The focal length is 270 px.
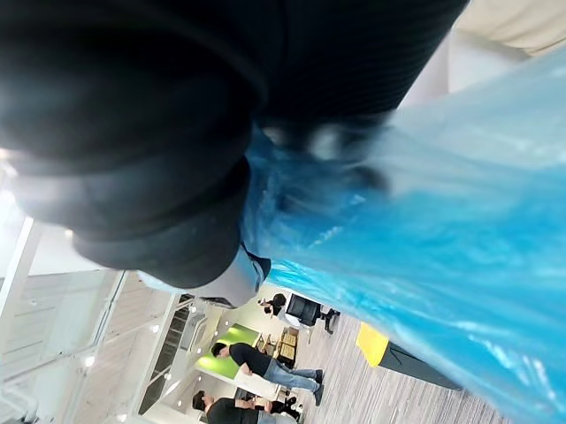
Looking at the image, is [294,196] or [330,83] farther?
[294,196]

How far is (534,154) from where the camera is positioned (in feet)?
0.309

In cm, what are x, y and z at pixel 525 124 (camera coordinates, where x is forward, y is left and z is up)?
(9.9, -9.4, 3.7)

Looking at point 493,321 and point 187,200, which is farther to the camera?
point 493,321

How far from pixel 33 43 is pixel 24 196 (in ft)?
0.128

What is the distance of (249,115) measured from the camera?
5.8 centimetres

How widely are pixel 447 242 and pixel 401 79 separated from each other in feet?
0.171

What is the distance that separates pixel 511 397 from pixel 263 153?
0.117 metres

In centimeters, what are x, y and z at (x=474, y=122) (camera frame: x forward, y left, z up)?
(10.3, -7.7, 3.9)

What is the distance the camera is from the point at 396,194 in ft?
0.299

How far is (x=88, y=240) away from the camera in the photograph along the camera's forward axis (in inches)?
2.60

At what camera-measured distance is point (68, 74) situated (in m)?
0.038

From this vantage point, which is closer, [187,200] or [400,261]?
[187,200]

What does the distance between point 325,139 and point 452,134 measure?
0.051m

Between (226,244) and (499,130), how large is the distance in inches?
4.32

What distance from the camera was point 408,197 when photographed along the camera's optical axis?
9.1 cm

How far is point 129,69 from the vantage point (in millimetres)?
40

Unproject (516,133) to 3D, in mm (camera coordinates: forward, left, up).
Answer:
(99, -90, 33)

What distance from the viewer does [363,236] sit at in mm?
92

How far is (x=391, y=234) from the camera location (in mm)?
90

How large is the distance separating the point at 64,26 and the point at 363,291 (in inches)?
4.19
